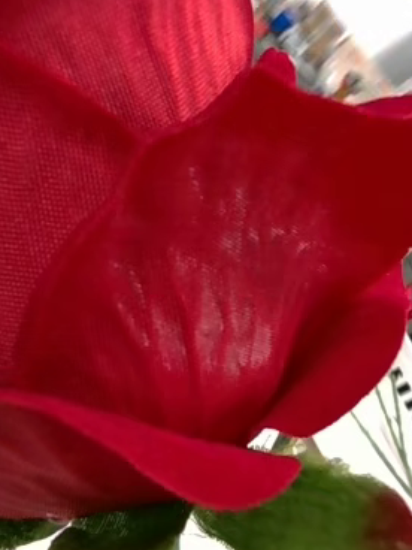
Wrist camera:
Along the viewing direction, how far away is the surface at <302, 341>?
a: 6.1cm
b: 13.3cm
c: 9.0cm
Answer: c
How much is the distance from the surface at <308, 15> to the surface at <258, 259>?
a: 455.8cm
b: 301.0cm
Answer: b
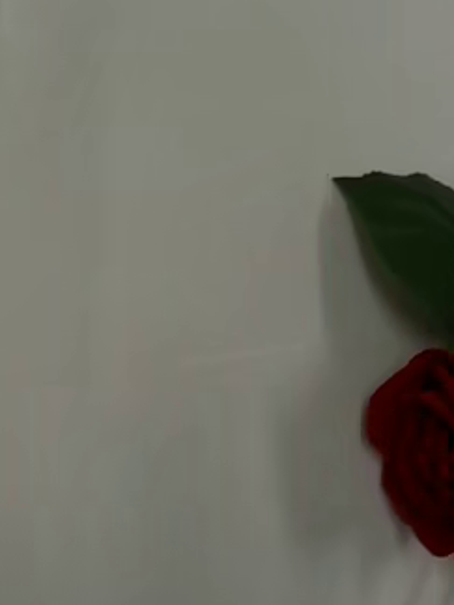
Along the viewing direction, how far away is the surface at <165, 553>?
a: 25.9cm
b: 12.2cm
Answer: a
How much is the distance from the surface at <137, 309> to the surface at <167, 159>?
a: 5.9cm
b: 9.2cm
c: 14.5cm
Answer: a
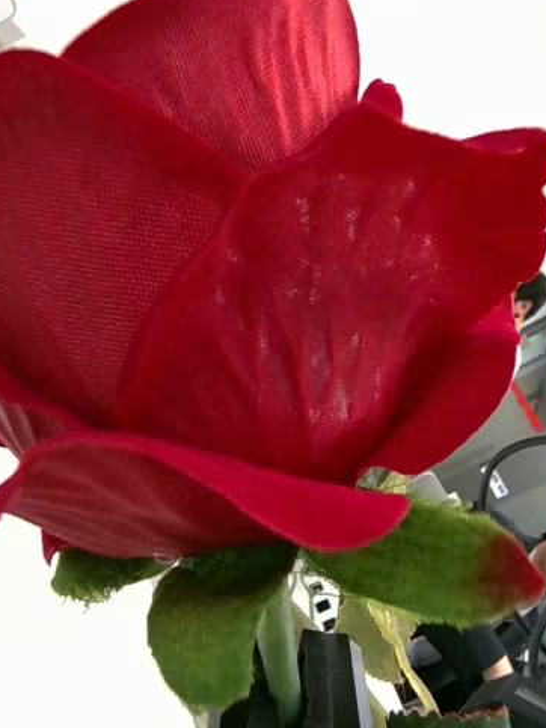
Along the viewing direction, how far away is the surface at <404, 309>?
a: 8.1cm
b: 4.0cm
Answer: a
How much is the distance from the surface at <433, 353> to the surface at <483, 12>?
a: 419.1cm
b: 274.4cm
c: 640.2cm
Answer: b
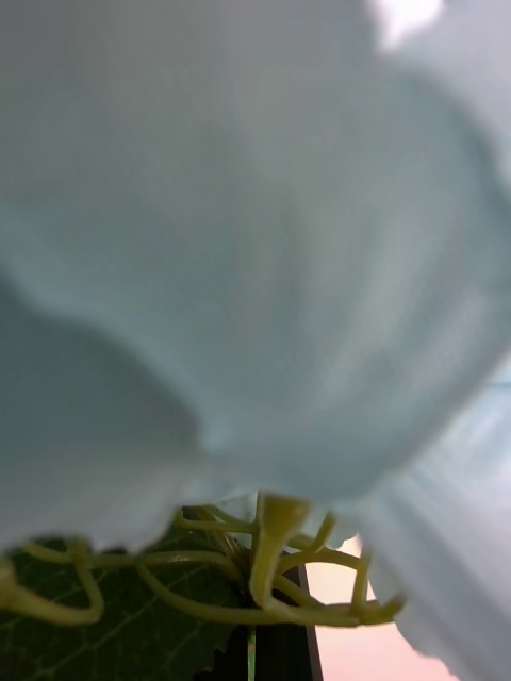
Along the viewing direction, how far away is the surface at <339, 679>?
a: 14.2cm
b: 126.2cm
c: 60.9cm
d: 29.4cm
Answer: d
